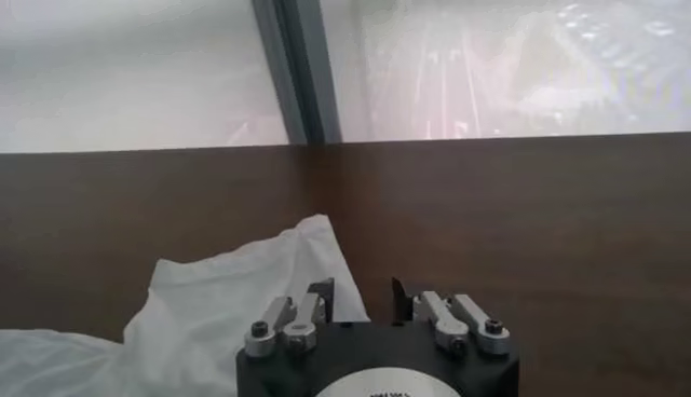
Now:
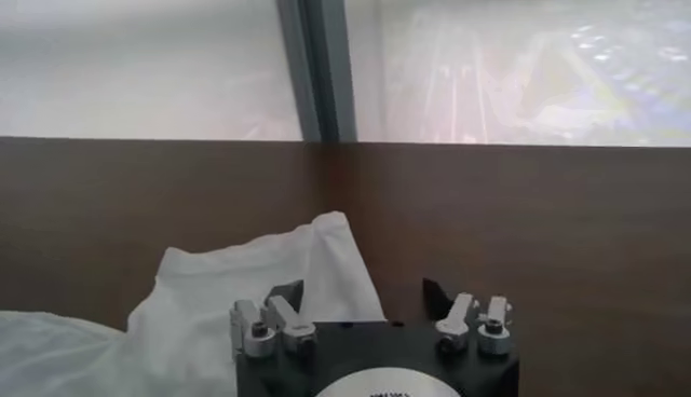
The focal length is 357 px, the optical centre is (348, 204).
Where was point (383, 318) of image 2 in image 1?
[366, 318]
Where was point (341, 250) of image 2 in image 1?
[325, 254]
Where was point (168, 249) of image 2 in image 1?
[159, 261]
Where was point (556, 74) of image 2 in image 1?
[543, 55]
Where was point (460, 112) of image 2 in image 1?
[448, 98]
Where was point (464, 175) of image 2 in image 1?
[448, 168]
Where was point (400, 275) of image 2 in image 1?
[382, 276]
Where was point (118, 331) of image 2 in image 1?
[115, 344]
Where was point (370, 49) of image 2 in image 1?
[354, 38]
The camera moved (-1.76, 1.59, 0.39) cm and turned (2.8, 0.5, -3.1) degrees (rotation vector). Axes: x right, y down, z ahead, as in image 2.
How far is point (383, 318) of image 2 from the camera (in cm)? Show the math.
Match in image 1: (366, 318)
Lens distortion: small
Corrected for the turn = (366, 318) rotated by (-2.8, -0.5, 3.1) degrees = (356, 338)
Shift in x = 356 − 383 = -27 px
Pixels from centre = 356 − 348 = 8 px
Depth = (focal length × move right − pixels from centre × move ahead) ÷ shift = (357 × (-1.76) − 8 × 0.39) ÷ (-27) = (-628.32 − 3.12) ÷ (-27) = -631.44 ÷ (-27) = 23.4 cm
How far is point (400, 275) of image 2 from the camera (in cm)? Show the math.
Match in image 1: (382, 276)
Lens distortion: small
Corrected for the turn = (382, 276) rotated by (-2.8, -0.5, 3.1) degrees = (375, 296)
Shift in x = 375 − 400 = -25 px
Pixels from centre = 375 − 348 = 27 px
Depth = (focal length × move right − pixels from centre × move ahead) ÷ shift = (357 × (-1.76) − 27 × 0.39) ÷ (-25) = (-628.32 − 10.53) ÷ (-25) = -638.85 ÷ (-25) = 25.6 cm
